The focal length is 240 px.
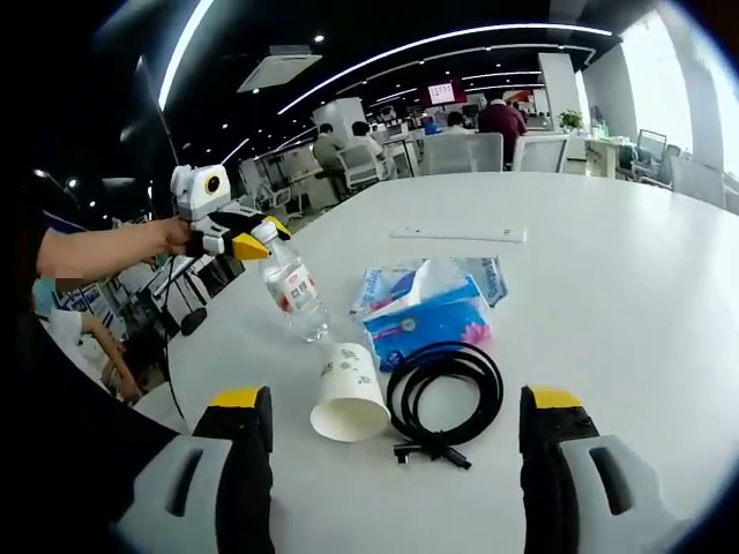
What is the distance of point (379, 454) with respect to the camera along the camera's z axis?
0.621 ft

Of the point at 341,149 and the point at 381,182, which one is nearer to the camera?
the point at 381,182

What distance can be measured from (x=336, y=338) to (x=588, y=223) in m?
0.561

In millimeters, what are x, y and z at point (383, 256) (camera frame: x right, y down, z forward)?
(-9, -50, 499)

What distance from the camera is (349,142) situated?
2.501 metres

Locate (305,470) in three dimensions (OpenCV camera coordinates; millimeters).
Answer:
(-84, 191, 183)

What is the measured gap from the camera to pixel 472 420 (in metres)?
0.180

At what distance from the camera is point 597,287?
26.2 centimetres

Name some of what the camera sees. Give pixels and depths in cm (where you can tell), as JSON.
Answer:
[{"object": "coiled black cable", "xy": [446, 392]}, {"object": "white paper cup", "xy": [349, 395], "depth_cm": 17.7}, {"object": "blue tissue pack", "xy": [431, 317], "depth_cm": 26.5}, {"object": "clear plastic water bottle", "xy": [292, 289]}, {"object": "white table", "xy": [624, 289]}]

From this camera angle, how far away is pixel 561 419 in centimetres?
6.4

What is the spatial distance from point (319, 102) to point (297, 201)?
2.233m

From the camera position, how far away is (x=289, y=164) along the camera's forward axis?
4699 mm

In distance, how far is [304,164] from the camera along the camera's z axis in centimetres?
468.3

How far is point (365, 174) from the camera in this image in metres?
2.628

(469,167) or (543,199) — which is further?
(469,167)

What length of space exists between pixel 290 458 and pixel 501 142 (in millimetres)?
1167

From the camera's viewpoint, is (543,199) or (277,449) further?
(543,199)

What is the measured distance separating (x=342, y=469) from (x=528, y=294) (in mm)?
312
